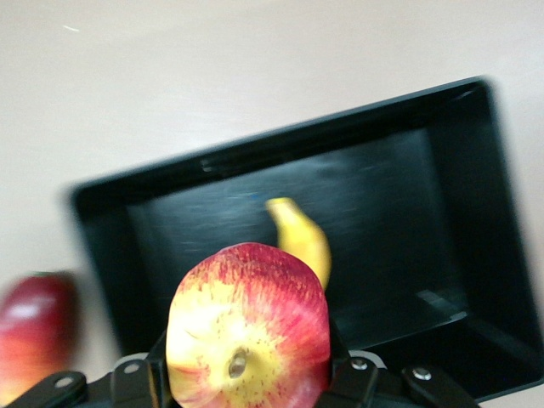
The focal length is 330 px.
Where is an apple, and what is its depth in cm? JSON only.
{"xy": [248, 326], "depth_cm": 11.1}
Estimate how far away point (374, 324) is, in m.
0.347
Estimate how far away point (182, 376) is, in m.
0.113
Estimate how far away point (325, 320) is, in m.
0.126
